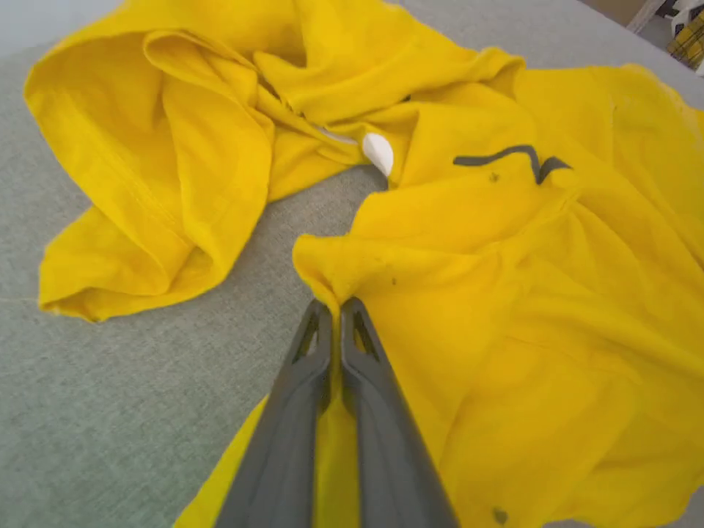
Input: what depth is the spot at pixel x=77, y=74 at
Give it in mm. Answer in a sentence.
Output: It's roughly 118 millimetres from the lens.
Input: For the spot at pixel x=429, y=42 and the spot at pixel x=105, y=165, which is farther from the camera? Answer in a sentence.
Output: That's the spot at pixel x=429, y=42.
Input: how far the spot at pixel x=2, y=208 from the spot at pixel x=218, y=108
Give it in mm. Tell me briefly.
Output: Roughly 97 millimetres in a straight line.
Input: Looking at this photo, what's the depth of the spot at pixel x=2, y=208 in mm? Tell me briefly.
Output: Somewhere near 138 millimetres.
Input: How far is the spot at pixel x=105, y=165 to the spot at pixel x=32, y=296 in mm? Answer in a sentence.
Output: My estimate is 53 millimetres.
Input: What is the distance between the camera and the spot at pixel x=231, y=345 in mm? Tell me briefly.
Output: Maybe 128 millimetres.
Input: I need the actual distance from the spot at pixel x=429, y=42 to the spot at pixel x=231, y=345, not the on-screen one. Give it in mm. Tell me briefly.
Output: Straight line: 160 millimetres.
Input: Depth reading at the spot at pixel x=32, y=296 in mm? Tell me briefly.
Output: Looks like 124 millimetres.
